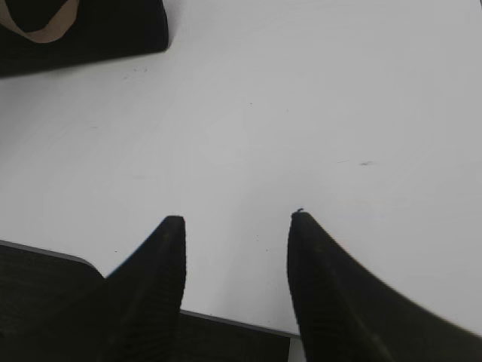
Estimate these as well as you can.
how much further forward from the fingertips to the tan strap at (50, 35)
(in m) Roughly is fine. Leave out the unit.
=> 0.33
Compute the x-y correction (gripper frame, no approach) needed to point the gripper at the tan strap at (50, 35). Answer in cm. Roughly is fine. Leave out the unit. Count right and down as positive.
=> (-20, -4)
